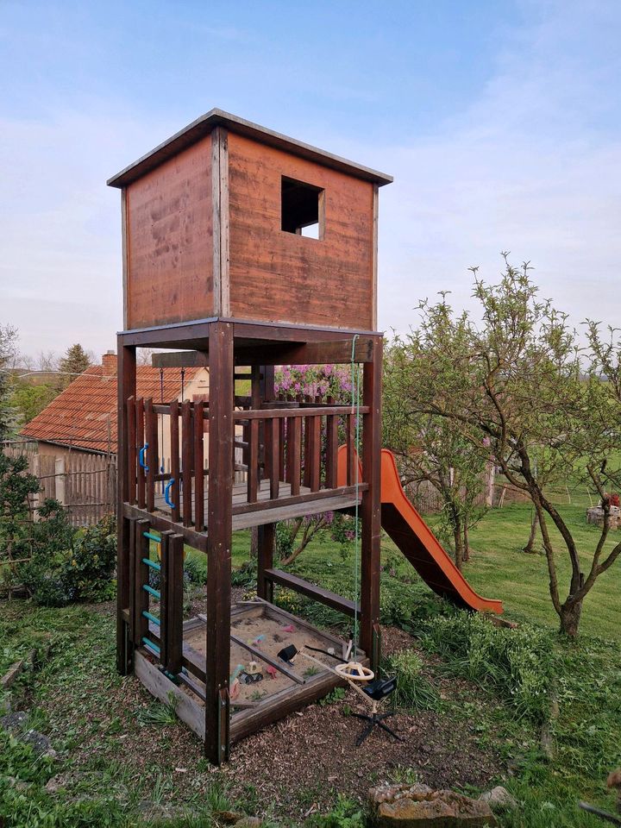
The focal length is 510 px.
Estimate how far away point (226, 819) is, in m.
3.172
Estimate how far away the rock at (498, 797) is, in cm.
338.1
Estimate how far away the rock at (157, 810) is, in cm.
323.7
